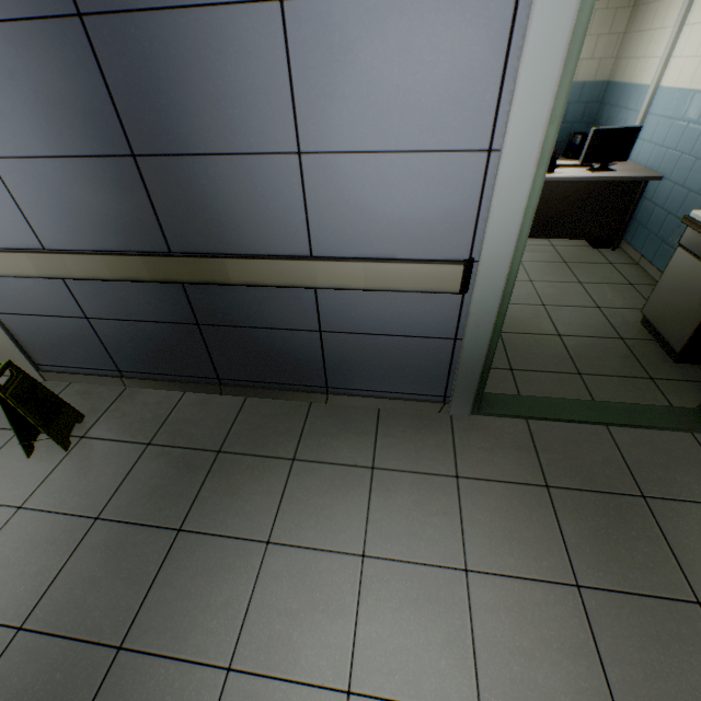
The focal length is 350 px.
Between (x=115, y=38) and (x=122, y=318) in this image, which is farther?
(x=122, y=318)

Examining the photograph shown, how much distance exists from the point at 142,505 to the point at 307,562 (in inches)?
40.4

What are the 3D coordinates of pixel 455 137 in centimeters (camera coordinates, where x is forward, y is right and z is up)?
(144, 43, 88)

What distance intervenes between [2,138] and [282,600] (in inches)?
102

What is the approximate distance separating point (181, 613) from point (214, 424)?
1.11 m

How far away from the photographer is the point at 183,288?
6.97ft

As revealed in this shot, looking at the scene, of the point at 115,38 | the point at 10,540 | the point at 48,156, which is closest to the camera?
the point at 115,38

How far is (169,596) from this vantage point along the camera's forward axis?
1659mm

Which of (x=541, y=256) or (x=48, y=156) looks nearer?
(x=48, y=156)

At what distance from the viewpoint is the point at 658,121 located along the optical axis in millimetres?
3873

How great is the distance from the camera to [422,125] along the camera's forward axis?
1432 millimetres

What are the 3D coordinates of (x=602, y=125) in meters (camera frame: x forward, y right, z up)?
(5.00, 3.60, 3.21)

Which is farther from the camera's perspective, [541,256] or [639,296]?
[541,256]

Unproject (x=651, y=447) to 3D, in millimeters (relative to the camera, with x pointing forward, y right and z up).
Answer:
(2180, 1870, -603)

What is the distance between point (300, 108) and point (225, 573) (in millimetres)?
2158

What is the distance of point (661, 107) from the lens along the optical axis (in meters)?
3.85

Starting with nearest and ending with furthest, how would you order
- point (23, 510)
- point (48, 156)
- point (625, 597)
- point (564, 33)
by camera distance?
1. point (564, 33)
2. point (625, 597)
3. point (48, 156)
4. point (23, 510)

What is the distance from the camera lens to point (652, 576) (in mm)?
1645

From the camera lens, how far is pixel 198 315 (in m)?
2.24

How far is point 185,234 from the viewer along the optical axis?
190 cm

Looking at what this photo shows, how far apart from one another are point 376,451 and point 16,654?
1880 mm

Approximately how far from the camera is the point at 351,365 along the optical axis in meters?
2.32

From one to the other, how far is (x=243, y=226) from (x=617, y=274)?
4090mm
